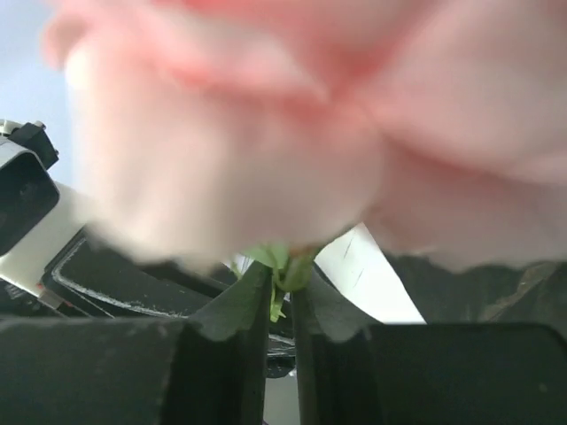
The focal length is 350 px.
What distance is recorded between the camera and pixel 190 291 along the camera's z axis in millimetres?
174

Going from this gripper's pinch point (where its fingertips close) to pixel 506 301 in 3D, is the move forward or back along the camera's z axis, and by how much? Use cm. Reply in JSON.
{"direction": "forward", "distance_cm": 15.1}

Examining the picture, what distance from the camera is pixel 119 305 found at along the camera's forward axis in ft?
0.536

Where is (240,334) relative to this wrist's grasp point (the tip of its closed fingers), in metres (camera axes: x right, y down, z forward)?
(-0.007, 0.004, -0.085)

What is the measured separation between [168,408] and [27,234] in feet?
0.581

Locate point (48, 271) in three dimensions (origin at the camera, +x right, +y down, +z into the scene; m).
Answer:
(-0.110, 0.025, 0.159)

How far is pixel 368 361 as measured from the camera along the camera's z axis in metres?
0.035

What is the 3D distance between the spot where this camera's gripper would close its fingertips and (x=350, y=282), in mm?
350

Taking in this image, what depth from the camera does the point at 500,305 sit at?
30.4cm

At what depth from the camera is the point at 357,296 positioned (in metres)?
0.465

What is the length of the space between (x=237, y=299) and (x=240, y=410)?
3.0cm

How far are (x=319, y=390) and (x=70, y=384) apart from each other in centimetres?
4.0

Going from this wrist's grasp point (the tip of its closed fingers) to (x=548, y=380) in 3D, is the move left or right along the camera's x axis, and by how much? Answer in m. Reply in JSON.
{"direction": "right", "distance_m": 0.025}

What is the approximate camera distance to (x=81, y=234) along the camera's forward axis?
175 millimetres

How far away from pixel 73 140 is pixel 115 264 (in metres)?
0.449

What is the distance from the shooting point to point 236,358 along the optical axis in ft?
0.169

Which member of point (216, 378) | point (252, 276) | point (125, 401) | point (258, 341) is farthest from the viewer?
point (252, 276)

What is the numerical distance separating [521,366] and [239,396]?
46mm

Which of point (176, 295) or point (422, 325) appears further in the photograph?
point (176, 295)

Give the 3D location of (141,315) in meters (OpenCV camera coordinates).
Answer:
(-0.070, 0.048, 0.168)

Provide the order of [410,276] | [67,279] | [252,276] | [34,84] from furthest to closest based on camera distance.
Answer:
[34,84]
[410,276]
[67,279]
[252,276]

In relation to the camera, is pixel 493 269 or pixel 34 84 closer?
pixel 493 269

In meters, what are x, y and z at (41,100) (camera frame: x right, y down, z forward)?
(-0.345, -0.166, 0.485)

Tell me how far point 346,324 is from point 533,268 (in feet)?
0.943

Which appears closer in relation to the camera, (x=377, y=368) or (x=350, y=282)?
(x=377, y=368)

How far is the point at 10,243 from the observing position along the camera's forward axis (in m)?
0.159

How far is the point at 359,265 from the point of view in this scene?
0.467 meters
